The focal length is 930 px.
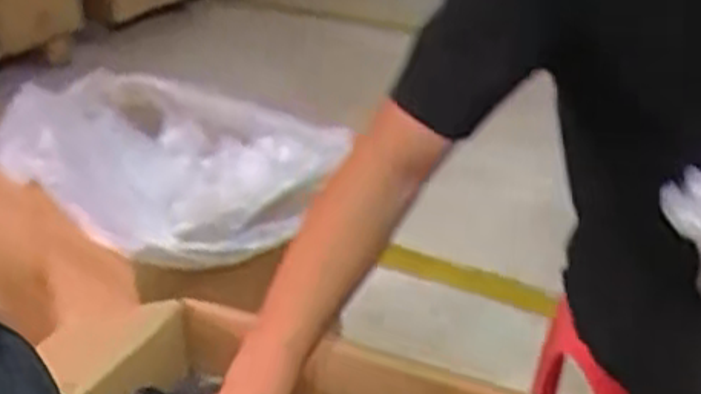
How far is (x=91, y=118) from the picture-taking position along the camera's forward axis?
1.172m

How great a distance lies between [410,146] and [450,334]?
83.9cm

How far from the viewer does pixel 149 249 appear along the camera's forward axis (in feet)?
3.114

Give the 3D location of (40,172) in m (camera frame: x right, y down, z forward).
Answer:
(-0.345, -0.027, 1.030)

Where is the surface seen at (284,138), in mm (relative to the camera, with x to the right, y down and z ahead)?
(-79, -70, 1117)

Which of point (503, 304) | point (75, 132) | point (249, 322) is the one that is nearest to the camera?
point (249, 322)

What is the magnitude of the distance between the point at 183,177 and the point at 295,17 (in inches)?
40.68

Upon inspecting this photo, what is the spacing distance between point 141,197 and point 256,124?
18.0 centimetres

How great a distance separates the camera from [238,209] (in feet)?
3.261

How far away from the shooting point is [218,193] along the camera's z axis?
1.049 m

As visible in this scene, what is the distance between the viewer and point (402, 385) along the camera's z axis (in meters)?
0.819

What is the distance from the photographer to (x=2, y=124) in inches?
43.93

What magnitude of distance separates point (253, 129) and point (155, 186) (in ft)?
0.461

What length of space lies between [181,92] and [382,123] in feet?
1.741

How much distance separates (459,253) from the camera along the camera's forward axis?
213.9 centimetres

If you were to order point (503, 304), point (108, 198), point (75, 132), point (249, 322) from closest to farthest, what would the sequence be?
point (249, 322) → point (108, 198) → point (75, 132) → point (503, 304)

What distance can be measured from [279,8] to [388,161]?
1387 mm

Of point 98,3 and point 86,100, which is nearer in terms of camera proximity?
point 86,100

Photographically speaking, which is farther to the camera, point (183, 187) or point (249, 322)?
point (183, 187)

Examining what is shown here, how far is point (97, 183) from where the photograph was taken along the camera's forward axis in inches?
39.99

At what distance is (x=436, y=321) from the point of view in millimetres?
1592

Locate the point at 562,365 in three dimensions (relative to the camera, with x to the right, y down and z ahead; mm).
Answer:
(258, 206, 1141)

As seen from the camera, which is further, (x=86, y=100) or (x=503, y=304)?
(x=503, y=304)
